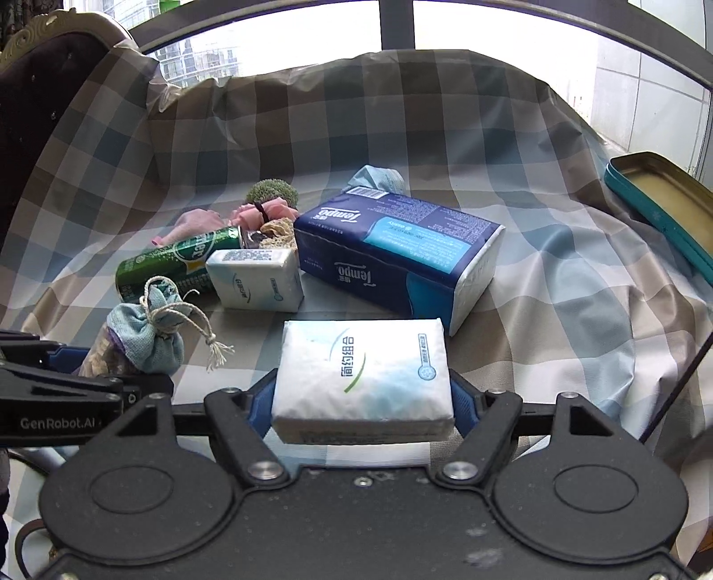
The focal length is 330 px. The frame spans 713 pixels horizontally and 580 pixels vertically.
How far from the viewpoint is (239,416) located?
76mm

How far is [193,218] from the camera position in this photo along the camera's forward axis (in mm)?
328

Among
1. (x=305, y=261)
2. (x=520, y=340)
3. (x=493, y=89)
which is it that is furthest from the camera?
(x=493, y=89)

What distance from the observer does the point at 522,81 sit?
17.66 inches

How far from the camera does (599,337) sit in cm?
21.8

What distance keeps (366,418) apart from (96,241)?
1.955 ft

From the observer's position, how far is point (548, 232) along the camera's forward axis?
1.071 feet

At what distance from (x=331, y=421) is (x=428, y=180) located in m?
0.440

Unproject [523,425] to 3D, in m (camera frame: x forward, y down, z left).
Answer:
(0.082, 0.037, -0.045)

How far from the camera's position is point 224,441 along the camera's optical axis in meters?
0.064

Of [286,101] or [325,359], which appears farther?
[286,101]

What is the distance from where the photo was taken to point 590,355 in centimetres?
21.3

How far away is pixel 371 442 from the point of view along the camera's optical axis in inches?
4.13

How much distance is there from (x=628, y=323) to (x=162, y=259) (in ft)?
1.349

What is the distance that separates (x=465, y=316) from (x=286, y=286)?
14.1 cm

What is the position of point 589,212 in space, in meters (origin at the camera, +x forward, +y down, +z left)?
(0.371, -0.111, -0.305)

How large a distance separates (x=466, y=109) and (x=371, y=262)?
38.1 cm

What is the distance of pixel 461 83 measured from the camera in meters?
0.450

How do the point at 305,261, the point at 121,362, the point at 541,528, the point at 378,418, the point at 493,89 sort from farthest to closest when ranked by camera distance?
the point at 493,89 → the point at 305,261 → the point at 121,362 → the point at 378,418 → the point at 541,528

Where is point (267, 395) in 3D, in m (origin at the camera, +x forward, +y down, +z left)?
(0.107, 0.035, 0.034)

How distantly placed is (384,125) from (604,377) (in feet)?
1.503

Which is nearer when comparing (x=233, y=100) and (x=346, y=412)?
(x=346, y=412)

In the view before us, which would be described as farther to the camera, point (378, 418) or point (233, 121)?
point (233, 121)
